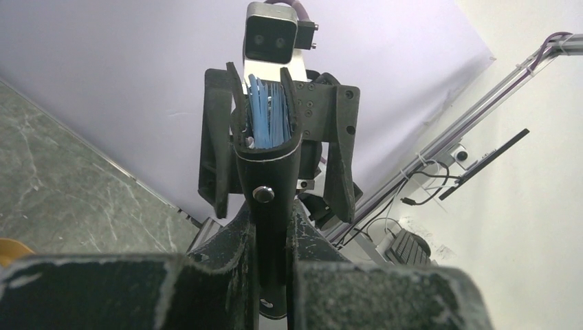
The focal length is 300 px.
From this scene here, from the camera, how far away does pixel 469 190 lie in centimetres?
100.6

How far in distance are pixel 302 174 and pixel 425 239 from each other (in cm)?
97.6

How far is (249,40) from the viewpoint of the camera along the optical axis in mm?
247

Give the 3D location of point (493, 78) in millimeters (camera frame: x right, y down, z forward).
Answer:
(553, -240, 800)

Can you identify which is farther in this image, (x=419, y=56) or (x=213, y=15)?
(x=419, y=56)

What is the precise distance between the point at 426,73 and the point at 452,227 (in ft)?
1.96

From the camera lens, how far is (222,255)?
0.08 m

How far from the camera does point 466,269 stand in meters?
1.15

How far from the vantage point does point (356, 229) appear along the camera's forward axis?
2.723ft

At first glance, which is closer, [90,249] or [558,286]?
[90,249]

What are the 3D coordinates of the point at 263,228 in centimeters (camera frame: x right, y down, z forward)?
(-0.9, 2.1, 10.2)

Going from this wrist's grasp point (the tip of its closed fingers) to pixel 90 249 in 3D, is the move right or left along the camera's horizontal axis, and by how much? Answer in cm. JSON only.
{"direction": "left", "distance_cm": 37.8}

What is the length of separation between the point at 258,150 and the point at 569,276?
62.98 inches

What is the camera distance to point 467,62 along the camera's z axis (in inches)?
30.51

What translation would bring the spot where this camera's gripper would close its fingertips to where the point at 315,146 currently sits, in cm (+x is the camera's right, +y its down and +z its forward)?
(2.8, -3.6, 12.1)

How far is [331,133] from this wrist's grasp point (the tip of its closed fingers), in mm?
114

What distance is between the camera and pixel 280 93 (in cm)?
11.0

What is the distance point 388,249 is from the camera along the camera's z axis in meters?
0.69

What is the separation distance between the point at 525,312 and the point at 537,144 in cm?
77.3

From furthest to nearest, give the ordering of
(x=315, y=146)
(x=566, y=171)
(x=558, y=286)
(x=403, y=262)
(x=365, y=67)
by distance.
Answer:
(x=558, y=286) → (x=566, y=171) → (x=365, y=67) → (x=403, y=262) → (x=315, y=146)

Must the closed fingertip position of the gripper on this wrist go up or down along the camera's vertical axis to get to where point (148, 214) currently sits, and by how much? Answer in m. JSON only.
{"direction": "down", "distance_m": 0.099}

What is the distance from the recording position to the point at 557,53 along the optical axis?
2.078ft

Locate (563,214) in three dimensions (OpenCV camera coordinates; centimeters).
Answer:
(96.9, 16.8, 104.4)

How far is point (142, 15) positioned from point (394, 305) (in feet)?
2.75

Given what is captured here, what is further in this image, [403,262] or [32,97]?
[32,97]

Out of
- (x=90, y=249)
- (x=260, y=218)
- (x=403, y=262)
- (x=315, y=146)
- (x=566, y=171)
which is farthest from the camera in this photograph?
(x=566, y=171)

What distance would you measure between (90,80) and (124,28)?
167 mm
